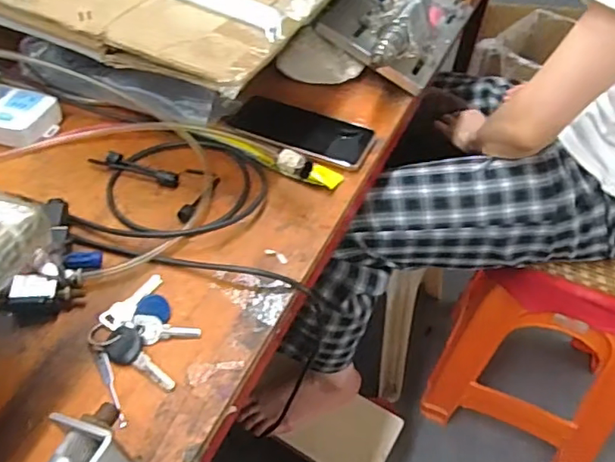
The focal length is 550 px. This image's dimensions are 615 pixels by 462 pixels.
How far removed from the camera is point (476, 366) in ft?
3.337

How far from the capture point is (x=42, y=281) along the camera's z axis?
0.456m

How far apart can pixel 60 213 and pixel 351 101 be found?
0.372m

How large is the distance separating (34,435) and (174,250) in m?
0.189

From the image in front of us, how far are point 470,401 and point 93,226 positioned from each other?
0.819 m

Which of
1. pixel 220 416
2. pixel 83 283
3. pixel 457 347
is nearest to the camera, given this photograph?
pixel 220 416

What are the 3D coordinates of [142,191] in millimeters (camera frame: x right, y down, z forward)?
(-171, -41, 571)

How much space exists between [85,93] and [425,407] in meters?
0.904

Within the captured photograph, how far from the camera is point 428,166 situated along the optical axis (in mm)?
704

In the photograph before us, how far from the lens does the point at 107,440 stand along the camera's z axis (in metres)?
0.309

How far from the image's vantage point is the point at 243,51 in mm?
524

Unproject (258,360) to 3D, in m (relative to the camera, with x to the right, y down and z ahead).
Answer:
(-0.041, 0.107, 0.458)

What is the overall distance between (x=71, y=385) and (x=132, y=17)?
14.02 inches

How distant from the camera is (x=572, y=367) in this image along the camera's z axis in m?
1.231

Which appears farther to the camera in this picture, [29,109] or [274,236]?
[29,109]

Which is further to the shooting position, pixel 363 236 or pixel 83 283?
pixel 363 236

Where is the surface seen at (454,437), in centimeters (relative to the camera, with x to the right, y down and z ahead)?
(30.1, 42.2, 112.5)

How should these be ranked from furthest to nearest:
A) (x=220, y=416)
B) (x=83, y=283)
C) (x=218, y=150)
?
(x=218, y=150) → (x=83, y=283) → (x=220, y=416)

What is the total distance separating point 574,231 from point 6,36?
2.471 ft

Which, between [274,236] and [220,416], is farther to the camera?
[274,236]

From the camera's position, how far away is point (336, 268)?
684 mm

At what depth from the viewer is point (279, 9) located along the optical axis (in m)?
0.573

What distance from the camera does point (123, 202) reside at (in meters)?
0.556
